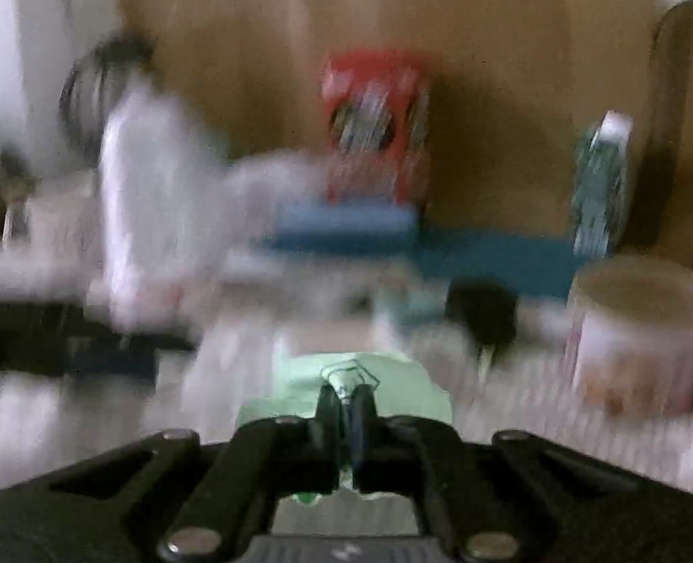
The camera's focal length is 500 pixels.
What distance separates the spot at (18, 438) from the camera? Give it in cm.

approximately 22.9cm

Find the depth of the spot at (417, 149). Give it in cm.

approximately 50.4cm

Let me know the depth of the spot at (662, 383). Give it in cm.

approximately 20.3cm

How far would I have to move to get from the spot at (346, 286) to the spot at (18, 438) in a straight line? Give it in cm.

approximately 24.4cm

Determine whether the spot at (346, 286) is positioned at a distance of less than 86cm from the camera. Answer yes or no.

yes

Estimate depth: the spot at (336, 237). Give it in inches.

approximately 17.7in

